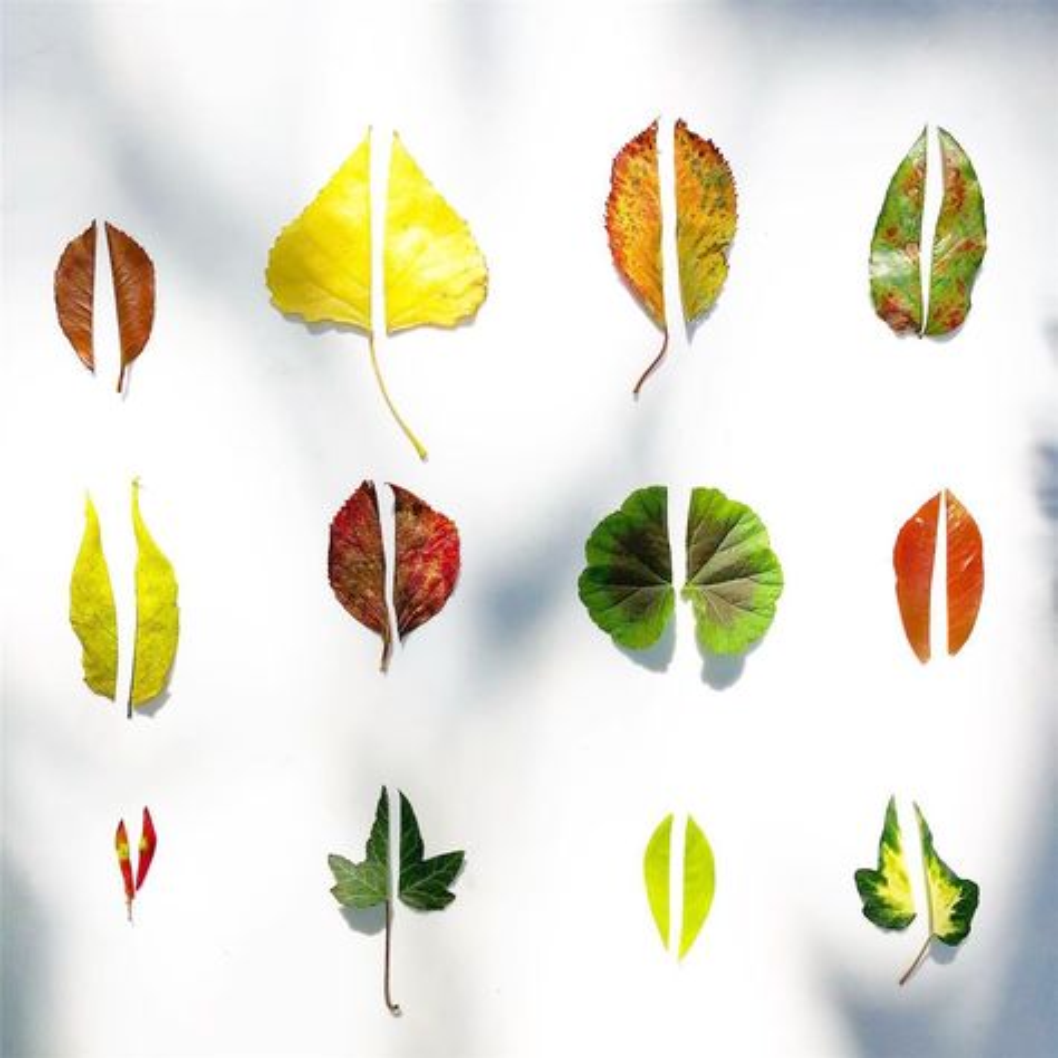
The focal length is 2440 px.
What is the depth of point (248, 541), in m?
0.753
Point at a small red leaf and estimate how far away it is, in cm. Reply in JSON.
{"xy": [360, 563], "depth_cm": 74.8}
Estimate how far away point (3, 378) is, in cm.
75.7
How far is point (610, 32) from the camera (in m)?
0.745
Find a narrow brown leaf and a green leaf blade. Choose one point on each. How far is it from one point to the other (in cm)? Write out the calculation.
Narrow brown leaf: pixel (130, 295), depth ≈ 75.3 cm
Green leaf blade: pixel (900, 244), depth ≈ 74.4 cm
Offset across the image ≈ 23.7 cm
Depth offset = 75.3 - 74.4 = 0.9 cm
Distance = sqrt(offset across the image^2 + depth offset^2) = sqrt(23.7^2 + 0.9^2) = 23.7 cm
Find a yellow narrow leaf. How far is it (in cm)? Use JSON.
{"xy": [152, 612], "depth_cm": 75.3}
